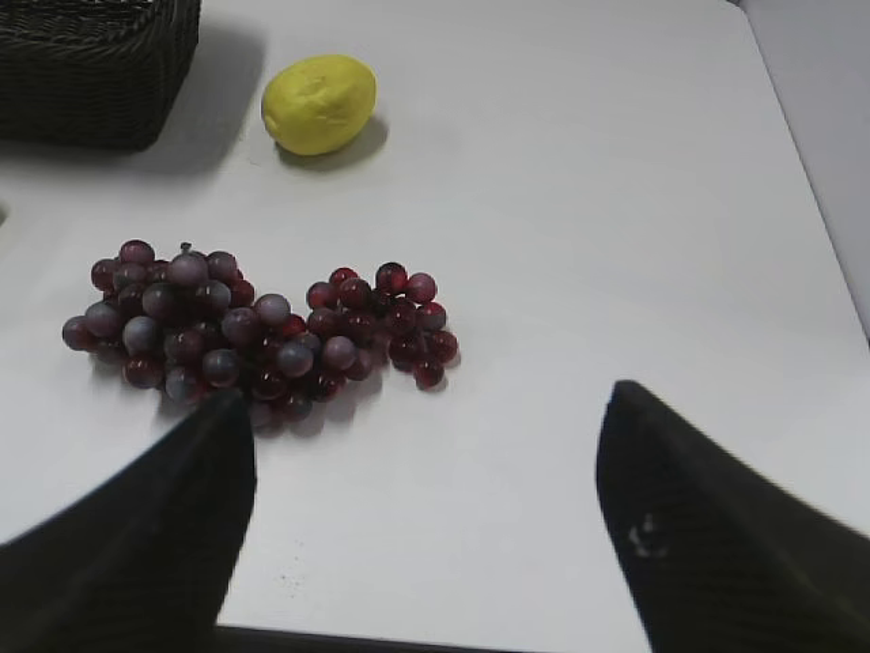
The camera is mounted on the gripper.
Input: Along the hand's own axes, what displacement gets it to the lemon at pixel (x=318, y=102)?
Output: Left: 6.7 centimetres / up: 1.1 centimetres / forward: 35.4 centimetres
